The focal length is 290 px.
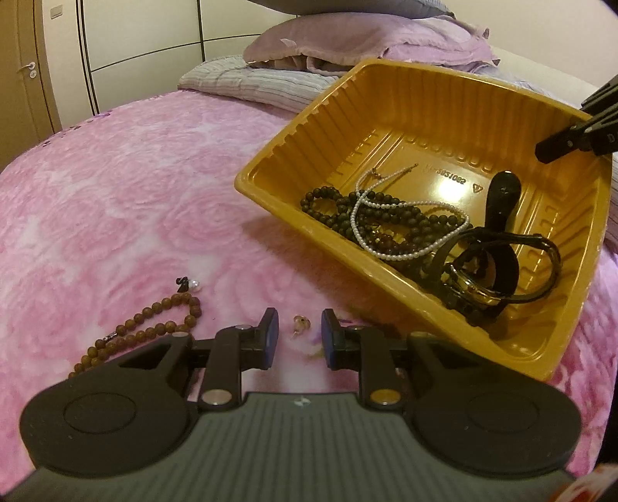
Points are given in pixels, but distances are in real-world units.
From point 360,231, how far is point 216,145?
1.132 feet

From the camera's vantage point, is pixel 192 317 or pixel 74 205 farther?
pixel 74 205

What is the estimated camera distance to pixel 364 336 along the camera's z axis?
3.75 inches

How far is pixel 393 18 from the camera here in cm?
44.2

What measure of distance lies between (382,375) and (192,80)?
3.812 feet

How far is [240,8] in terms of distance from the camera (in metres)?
1.681

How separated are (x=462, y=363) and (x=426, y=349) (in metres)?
0.013

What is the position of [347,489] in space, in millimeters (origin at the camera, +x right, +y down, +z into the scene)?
(7, 41, 35)

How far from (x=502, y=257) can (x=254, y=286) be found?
0.560 feet

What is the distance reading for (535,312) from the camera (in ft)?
0.426

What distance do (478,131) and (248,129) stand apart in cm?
42.2

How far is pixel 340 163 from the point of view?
29.1cm

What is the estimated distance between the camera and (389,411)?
56mm

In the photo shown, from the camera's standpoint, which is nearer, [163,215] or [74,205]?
[163,215]

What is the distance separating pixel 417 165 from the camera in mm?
250

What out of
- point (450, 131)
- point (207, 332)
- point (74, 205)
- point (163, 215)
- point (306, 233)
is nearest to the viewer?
point (207, 332)

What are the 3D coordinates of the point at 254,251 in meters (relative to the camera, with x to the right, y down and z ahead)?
(-0.039, 0.006, 0.233)

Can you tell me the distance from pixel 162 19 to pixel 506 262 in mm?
2356

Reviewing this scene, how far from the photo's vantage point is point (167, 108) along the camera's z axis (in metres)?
0.756

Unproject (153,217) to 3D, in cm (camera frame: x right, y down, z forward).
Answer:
(-16.5, -2.9, 28.8)

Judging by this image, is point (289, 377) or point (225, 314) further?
point (225, 314)

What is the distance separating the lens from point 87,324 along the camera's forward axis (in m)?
0.166

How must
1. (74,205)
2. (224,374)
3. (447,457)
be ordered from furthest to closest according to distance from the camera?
1. (74,205)
2. (224,374)
3. (447,457)
